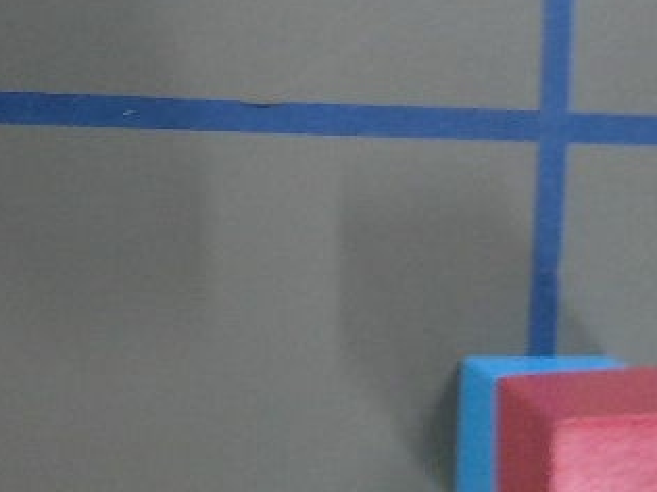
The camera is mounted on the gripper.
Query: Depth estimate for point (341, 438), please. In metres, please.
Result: 0.317 m
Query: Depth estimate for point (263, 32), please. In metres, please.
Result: 0.305 m
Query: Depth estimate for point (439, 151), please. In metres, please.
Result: 0.313 m
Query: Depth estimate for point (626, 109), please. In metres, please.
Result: 0.318 m
